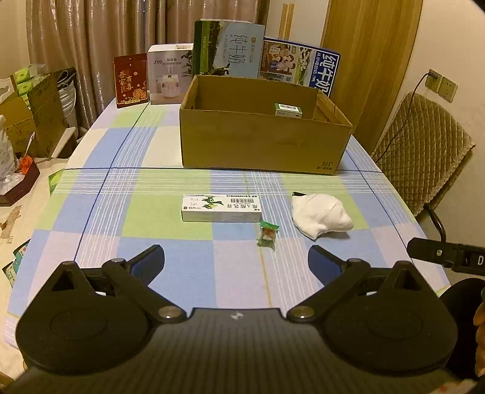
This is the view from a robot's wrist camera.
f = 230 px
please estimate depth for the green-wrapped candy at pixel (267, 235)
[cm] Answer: 33.7 cm
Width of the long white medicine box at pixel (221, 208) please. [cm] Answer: 4.5 cm
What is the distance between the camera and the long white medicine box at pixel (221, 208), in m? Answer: 0.348 m
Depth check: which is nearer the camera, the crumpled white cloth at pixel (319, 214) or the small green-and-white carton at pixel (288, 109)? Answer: The crumpled white cloth
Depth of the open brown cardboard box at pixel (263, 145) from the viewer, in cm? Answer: 41.8 cm
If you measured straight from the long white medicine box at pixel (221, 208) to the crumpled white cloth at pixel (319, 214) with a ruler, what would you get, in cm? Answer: 15.6 cm
